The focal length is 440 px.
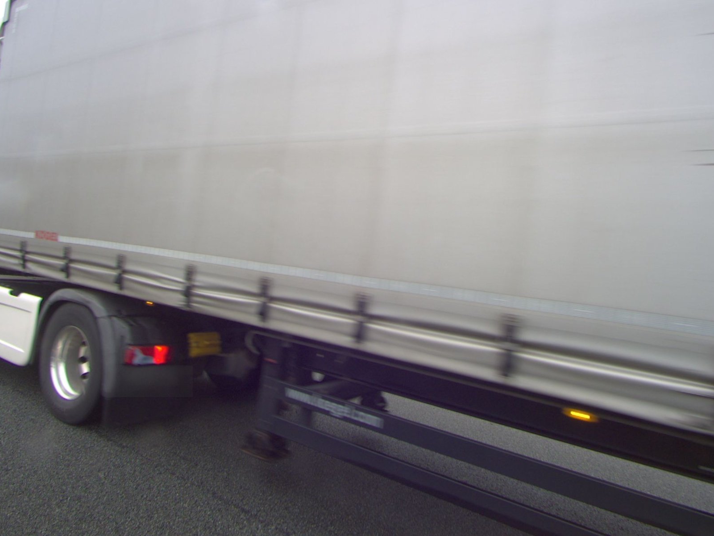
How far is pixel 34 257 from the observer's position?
397 cm

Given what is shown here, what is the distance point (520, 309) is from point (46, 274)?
13.1 feet

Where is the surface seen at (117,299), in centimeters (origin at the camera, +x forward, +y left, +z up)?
(347, 191, -24)

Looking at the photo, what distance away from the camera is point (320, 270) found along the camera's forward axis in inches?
91.0

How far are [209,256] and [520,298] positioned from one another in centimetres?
181

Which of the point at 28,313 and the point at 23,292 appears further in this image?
the point at 23,292

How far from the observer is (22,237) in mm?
4083

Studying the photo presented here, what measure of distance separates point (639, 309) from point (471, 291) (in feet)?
2.03

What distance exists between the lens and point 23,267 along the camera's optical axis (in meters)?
4.10

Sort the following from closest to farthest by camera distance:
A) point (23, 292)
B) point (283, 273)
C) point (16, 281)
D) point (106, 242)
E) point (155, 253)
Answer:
point (283, 273) → point (155, 253) → point (106, 242) → point (23, 292) → point (16, 281)

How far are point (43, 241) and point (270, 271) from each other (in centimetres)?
276

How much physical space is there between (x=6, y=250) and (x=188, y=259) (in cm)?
280

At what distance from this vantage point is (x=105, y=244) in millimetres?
3384

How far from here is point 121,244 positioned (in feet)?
10.9

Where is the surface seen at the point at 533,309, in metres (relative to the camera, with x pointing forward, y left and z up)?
(1.77, -0.71, -0.16)

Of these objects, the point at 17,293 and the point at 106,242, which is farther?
the point at 17,293

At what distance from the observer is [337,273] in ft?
7.42

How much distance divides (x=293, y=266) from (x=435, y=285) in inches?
32.1

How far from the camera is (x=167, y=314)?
3475 mm

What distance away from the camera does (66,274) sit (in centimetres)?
372

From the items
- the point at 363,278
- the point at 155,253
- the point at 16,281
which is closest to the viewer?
the point at 363,278

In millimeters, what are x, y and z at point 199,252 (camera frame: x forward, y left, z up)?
(2747, 987, 91)

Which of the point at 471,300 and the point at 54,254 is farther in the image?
the point at 54,254
